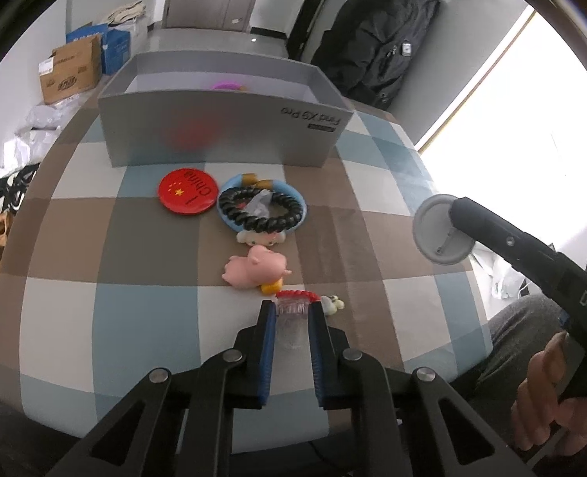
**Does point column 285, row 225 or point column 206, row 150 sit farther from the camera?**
Point column 206, row 150.

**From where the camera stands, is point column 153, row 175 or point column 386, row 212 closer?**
Point column 153, row 175.

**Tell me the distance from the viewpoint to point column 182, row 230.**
0.137 m.

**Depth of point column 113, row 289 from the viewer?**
0.104 m.

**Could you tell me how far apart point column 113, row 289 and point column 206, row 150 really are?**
0.113 m.

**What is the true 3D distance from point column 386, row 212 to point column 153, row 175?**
0.195 m.

